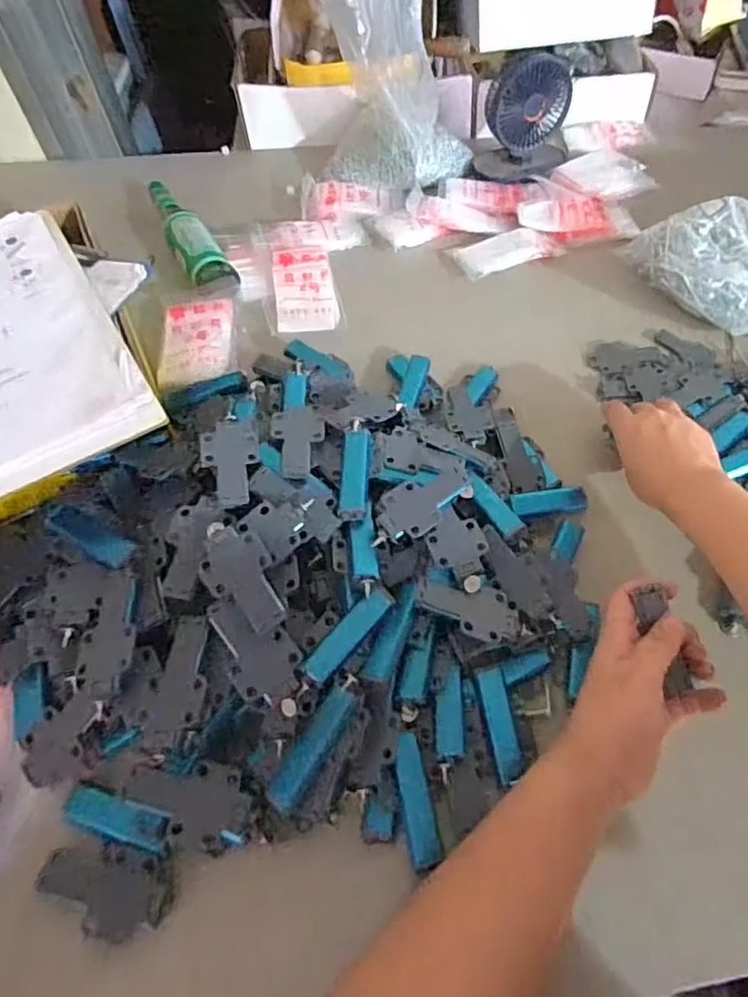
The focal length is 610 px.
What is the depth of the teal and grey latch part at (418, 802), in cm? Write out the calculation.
Edges: (401, 734), (429, 870)
True span ~ 9.0 cm
Span in pixels = sqrt((429 - 401)**2 + (870 - 734)**2) = 139 px
Depth = focal length * true span / span in pixels = 610 * 9.0 / 139 = 39.5 cm
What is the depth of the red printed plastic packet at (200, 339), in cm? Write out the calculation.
Edges: (191, 299), (191, 386)
True span ~ 9.3 cm
Span in pixels = 386 - 299 = 87 px
Depth = focal length * true span / span in pixels = 610 * 9.3 / 87 = 65.2 cm
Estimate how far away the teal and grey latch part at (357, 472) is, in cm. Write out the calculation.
Edges: (359, 424), (351, 521)
True span ~ 7.7 cm
Span in pixels = sqrt((359 - 351)**2 + (521 - 424)**2) = 97 px
Depth = focal length * true span / span in pixels = 610 * 7.7 / 97 = 48.4 cm
